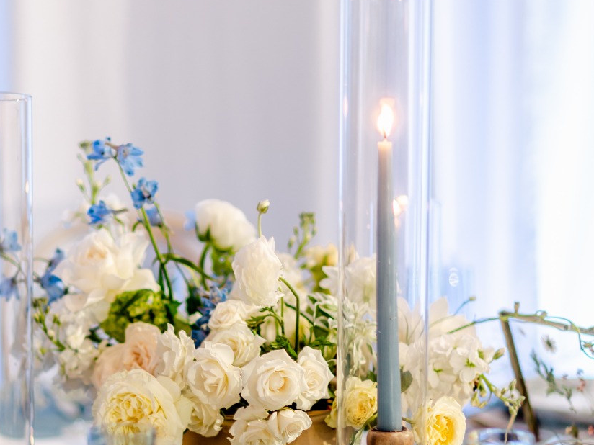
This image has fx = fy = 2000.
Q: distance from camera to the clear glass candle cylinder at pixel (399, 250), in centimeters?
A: 171.4 cm
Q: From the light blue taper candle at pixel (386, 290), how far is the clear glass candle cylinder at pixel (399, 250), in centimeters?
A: 4.5 cm
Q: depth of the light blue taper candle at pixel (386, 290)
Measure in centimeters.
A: 168.8 cm
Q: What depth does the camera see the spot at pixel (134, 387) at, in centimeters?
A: 175.8 cm
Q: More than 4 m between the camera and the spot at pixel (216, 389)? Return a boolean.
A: false
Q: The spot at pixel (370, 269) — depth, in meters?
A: 1.725 m
